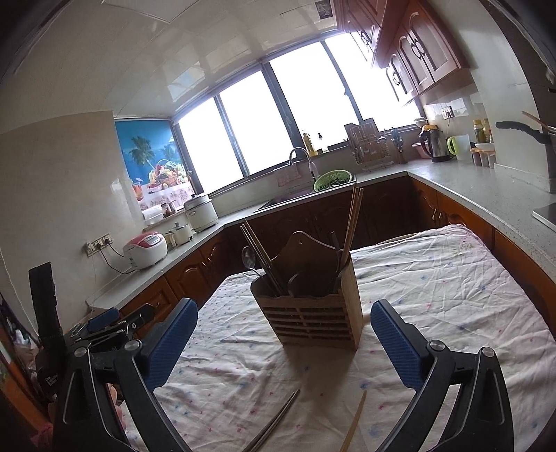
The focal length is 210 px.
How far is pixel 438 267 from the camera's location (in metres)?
0.36

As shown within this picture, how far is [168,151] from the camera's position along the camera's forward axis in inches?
82.88

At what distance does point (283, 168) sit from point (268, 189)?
0.26 m

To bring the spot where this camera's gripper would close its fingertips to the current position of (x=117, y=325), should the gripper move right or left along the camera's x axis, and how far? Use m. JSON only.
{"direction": "left", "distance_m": 0.151}

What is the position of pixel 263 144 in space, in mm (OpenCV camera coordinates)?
(-196, -994, 2113)

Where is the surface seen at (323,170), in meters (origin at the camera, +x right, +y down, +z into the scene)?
(0.359, -0.603, 1.809)

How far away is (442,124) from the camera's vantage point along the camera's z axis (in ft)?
3.92

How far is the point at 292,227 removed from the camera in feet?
5.02

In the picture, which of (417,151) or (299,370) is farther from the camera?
(417,151)

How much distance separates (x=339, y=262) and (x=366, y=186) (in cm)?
113.0

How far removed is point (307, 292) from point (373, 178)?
1.18m

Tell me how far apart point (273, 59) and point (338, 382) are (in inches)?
99.37

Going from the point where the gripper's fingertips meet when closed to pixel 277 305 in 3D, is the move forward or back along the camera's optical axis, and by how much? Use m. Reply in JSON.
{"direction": "forward", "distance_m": 0.185}

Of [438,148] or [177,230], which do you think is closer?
[438,148]

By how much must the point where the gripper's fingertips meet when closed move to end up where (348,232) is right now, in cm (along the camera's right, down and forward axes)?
(8.7, -4.5, 14.7)

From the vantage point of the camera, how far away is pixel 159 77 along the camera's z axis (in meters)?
1.26

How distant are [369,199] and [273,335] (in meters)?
1.15

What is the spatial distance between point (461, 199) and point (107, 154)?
89.58 inches

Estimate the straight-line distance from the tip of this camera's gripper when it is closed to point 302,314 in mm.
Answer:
187

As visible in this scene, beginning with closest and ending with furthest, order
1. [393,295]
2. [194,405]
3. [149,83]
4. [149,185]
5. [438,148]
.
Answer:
[194,405] < [393,295] < [438,148] < [149,83] < [149,185]

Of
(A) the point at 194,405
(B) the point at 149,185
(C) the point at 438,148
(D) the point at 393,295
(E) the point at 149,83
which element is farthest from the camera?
(B) the point at 149,185

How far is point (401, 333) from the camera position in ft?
0.24

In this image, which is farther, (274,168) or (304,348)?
(274,168)

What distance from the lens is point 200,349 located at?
1.349ft

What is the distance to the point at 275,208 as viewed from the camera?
1.51 m

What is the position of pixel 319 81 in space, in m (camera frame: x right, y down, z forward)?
(0.366, -1.550, 1.676)

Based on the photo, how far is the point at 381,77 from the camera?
1424 mm
